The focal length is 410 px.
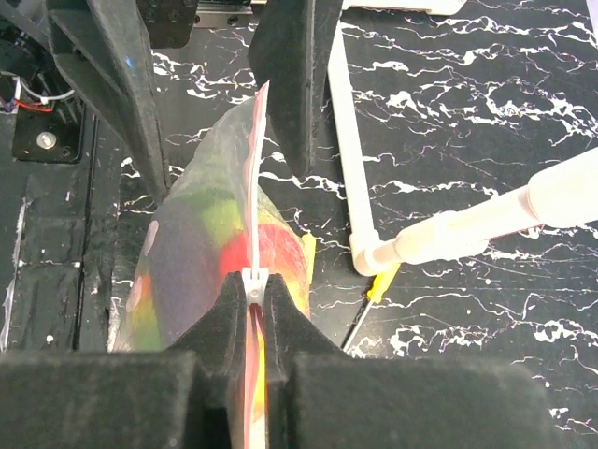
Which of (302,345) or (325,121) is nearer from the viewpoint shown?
(302,345)

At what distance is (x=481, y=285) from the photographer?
1.700ft

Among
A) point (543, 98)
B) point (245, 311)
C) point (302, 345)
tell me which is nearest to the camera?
point (302, 345)

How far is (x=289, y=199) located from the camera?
483 mm

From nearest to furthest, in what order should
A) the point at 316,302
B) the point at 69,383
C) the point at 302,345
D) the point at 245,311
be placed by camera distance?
the point at 69,383, the point at 302,345, the point at 245,311, the point at 316,302

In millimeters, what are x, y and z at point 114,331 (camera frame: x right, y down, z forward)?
(-189, 109, 396)

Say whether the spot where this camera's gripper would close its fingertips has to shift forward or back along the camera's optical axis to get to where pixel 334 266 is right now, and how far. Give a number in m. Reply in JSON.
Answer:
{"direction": "forward", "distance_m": 0.327}

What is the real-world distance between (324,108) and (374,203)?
5.39 inches

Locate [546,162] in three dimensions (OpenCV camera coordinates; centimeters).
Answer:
(34.3, -8.6, 59.5)

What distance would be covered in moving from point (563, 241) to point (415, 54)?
1.059ft

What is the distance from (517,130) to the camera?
59.7cm

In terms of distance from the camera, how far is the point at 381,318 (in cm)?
47.4

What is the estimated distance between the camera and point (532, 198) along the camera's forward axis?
23.2 cm

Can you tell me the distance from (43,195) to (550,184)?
0.45 meters

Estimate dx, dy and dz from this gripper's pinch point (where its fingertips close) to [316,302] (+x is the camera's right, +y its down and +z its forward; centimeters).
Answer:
(3.4, 6.7, 31.1)

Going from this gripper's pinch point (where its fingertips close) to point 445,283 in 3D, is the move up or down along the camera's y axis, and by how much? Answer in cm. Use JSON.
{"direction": "down", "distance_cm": 5.1}

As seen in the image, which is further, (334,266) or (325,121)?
(325,121)

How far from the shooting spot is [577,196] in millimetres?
208

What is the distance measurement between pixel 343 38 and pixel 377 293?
0.35 meters

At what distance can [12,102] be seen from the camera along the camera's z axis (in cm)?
42.1

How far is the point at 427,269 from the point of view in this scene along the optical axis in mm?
505

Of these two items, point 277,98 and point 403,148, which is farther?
point 403,148

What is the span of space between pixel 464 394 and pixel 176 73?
523 millimetres

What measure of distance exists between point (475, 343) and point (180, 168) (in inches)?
15.85

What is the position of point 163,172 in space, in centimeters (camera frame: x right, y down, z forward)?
(-4.9, -1.9, 14.3)

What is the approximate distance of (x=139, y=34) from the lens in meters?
0.13

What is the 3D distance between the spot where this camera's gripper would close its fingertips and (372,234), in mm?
330
